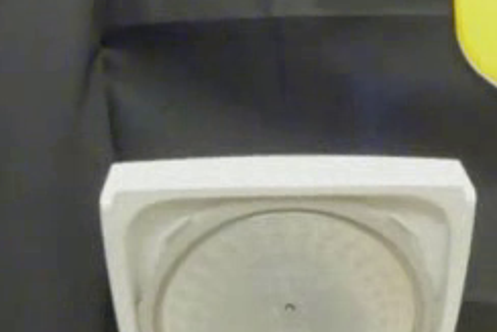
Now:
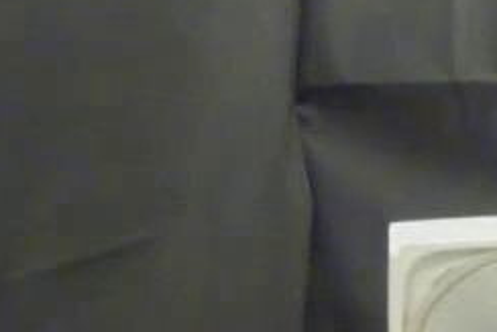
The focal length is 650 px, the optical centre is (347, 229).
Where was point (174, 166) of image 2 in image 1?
out of view
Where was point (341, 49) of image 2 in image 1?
out of view
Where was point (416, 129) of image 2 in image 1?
[228, 75]
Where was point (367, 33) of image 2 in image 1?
out of view
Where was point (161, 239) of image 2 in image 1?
out of view
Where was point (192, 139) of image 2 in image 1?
out of view
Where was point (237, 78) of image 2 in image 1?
[30, 18]
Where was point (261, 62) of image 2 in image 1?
[62, 1]
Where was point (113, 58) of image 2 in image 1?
out of view
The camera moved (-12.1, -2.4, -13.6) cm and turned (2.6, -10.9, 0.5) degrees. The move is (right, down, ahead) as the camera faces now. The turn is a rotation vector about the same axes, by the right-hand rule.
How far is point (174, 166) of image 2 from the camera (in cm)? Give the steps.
Match in image 1: out of view, so can't triangulate
Depth ≈ 98.4 cm
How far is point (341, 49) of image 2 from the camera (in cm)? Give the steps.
Match in image 1: out of view, so can't triangulate
Depth ≈ 119.8 cm
